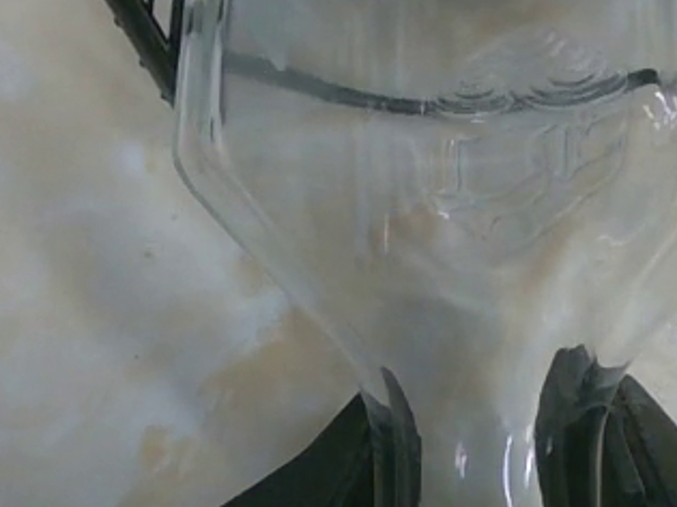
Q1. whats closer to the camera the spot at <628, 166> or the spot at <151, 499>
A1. the spot at <628, 166>

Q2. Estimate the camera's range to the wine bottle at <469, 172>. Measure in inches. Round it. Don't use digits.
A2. four inches

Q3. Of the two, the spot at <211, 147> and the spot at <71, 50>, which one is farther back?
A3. the spot at <71, 50>

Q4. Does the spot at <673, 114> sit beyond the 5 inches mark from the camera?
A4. no

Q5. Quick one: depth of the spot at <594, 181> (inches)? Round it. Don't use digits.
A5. four inches

